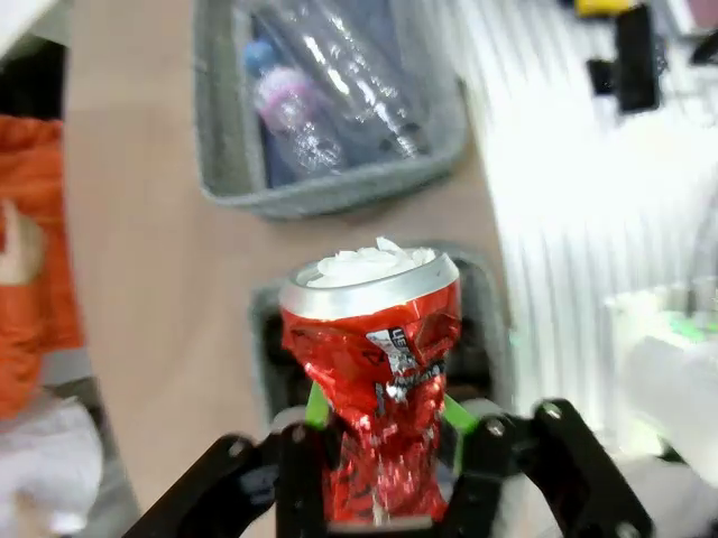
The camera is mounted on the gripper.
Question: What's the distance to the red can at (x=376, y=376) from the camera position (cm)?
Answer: 10.9 centimetres

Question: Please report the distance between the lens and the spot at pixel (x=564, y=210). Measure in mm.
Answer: 474 millimetres

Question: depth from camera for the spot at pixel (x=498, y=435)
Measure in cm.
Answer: 9.9 centimetres

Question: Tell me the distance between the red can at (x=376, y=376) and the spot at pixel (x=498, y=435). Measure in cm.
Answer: 3.7 centimetres

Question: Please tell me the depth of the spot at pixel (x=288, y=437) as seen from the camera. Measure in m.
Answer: 0.106 metres

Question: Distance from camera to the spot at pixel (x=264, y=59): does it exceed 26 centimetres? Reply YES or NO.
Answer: YES

